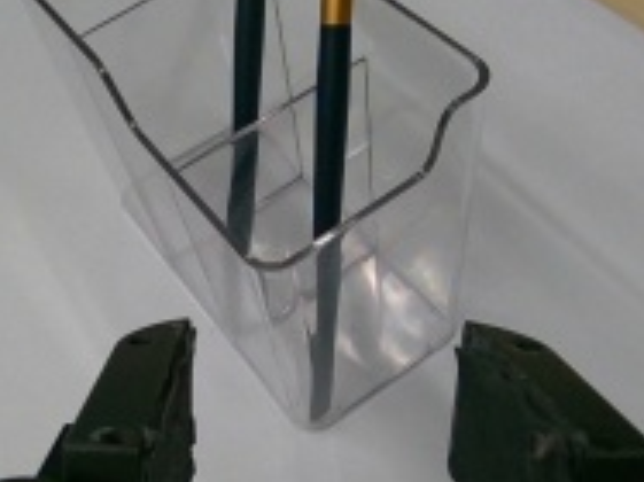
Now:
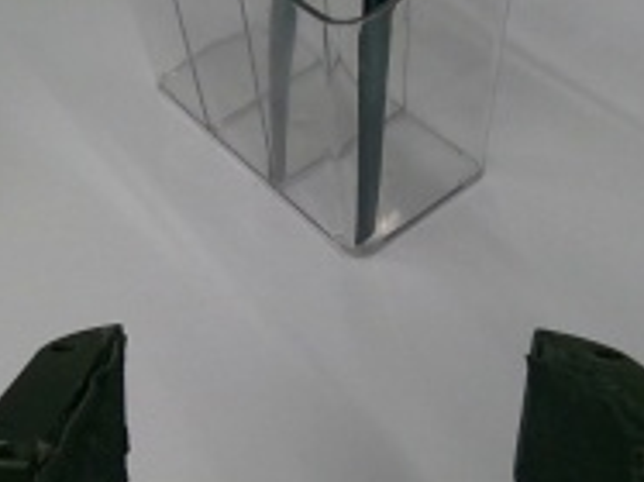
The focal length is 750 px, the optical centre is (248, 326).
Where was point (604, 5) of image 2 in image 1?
[603, 127]
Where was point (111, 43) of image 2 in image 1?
[81, 143]
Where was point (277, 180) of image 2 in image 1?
[233, 334]
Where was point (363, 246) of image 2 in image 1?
[318, 421]
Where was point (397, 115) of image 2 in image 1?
[344, 324]
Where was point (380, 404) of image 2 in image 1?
out of view
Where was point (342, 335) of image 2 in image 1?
out of view
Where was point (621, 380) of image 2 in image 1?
on the gripper
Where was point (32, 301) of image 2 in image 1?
out of view
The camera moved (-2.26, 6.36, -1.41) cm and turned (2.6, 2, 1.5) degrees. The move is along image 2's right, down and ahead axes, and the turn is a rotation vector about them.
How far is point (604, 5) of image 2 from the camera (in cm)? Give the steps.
Same point in image 1: (603, 127)
Lens distortion: small
Without the rotation = (603, 127) rotated by (-2.6, -2, -1.5) degrees = (563, 157)
Parallax in y = 157 - 5 = 152 px
Pixels from centre = 157 - 326 = -169 px
Depth = (focal length × move down - pixels from centre × move ahead) / parallax = (750 × 6.36 - (-169) × (-1.41)) / 152 = (4770 - 238.29) / 152 = 4531.71 / 152 = 29.8 cm
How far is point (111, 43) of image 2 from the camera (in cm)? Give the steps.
Same point in image 1: (81, 143)
Lens distortion: small
Without the rotation = (81, 143) rotated by (-2.6, -2, -1.5) degrees = (51, 182)
Parallax in y = 182 - 43 = 139 px
Pixels from centre = 182 - 326 = -144 px
Depth = (focal length × move down - pixels from centre × move ahead) / parallax = (750 × 6.36 - (-144) × (-1.41)) / 139 = (4770 - 203.04) / 139 = 4566.96 / 139 = 32.9 cm
